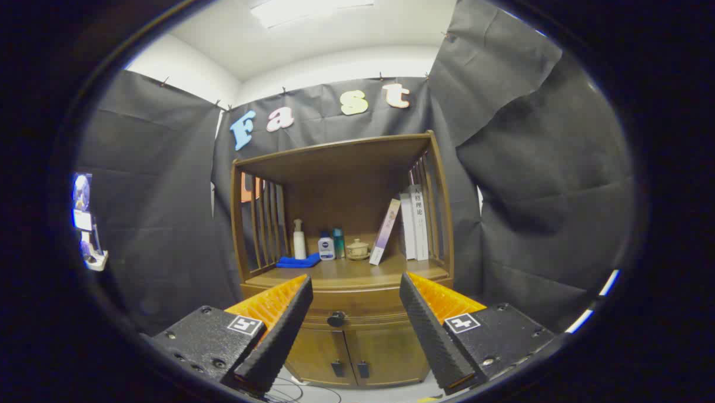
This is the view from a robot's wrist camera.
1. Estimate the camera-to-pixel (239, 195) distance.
Its depth is about 48.3cm.
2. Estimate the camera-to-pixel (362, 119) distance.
Its depth is about 121.9cm.
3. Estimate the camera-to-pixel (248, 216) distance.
Its depth is about 105.9cm.
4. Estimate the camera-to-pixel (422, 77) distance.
Its depth is about 123.1cm.
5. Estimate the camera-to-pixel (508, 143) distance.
Its depth is about 56.9cm.
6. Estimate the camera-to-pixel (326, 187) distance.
Its depth is about 77.9cm.
